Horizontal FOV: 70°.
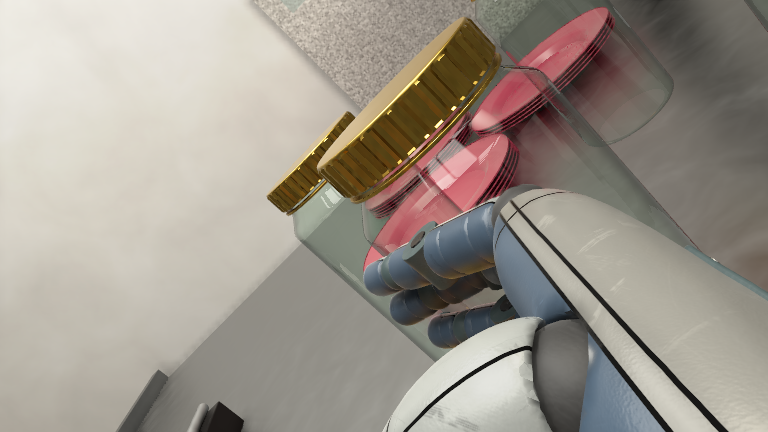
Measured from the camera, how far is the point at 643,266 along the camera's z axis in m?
0.081

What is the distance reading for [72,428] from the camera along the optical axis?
177.2 centimetres

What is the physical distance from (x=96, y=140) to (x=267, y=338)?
2.886ft

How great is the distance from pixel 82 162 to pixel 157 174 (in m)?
0.209

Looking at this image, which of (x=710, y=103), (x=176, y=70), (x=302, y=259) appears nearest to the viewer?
(x=710, y=103)

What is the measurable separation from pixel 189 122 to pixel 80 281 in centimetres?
59.7

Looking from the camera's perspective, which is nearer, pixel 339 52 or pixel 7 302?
pixel 339 52

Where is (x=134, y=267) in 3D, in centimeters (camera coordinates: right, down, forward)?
(-75.3, 15.5, 165.1)

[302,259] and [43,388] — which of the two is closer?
[302,259]

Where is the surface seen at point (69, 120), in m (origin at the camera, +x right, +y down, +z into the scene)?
(-0.882, -0.268, 1.533)

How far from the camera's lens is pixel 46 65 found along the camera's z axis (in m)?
1.494

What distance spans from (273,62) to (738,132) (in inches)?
51.52

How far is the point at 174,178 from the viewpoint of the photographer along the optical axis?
1.592 metres

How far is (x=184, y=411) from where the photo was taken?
117.3 cm

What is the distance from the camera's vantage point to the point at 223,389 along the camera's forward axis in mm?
1051

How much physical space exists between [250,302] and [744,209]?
1.366 m

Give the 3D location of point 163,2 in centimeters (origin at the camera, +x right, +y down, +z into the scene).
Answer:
(-59.4, -57.5, 147.3)

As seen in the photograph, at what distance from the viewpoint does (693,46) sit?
0.576 metres

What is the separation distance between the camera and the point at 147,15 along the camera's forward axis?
58.19 inches

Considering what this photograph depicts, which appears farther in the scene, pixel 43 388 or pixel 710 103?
pixel 43 388

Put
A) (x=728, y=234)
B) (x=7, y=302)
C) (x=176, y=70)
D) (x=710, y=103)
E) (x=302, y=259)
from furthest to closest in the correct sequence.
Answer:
(x=7, y=302)
(x=176, y=70)
(x=302, y=259)
(x=710, y=103)
(x=728, y=234)

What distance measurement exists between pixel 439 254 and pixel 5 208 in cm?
180.9

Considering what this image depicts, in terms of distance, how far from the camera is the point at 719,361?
62 millimetres
